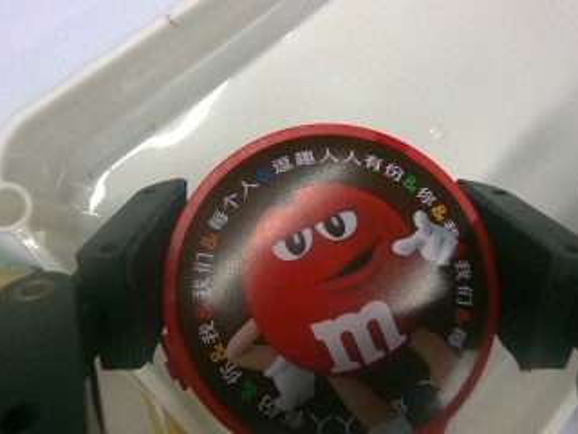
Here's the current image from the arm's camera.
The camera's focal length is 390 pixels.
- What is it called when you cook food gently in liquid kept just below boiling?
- Simmering
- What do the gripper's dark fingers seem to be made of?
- They seem to be made of dark plastic or rubber.
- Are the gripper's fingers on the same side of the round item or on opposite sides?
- The fingers are on opposite sides of the round item.
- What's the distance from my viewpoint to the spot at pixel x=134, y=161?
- ~6.6 inches
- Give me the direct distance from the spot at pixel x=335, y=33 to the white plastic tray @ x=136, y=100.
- ~3.9 inches
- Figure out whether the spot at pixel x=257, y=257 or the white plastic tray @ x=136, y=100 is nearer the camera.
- The spot at pixel x=257, y=257
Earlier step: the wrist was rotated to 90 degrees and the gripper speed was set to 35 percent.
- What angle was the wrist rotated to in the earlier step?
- The wrist was rotated to 90 degrees.
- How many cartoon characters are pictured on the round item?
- There is one cartoon character pictured on it.
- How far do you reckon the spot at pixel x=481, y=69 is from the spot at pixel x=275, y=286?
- ~7.2 inches
